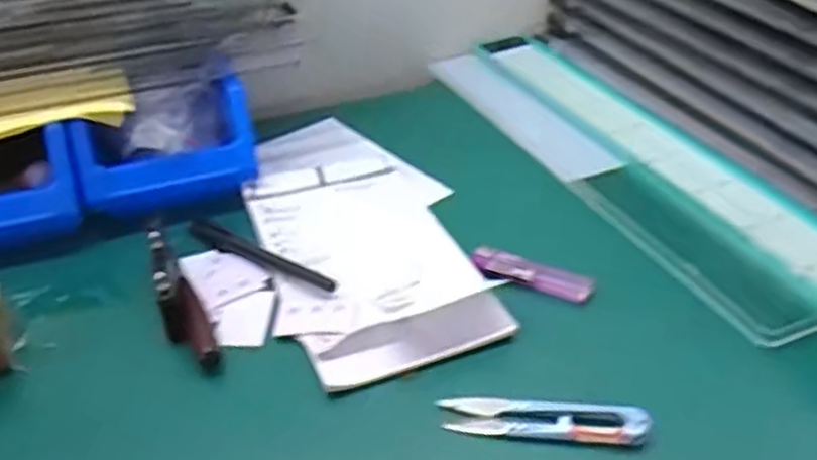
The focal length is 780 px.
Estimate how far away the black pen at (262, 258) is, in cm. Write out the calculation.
Opposite edges: (191, 222), (333, 291)
Physical size parallel to the image plane: about 10.3 cm
Size in pixels = sqrt((333 - 191)^2 + (291 - 222)^2) = 158 px
Distance = focal length * physical size / size in pixels = 780 * 10.3 / 158 = 50.8 cm
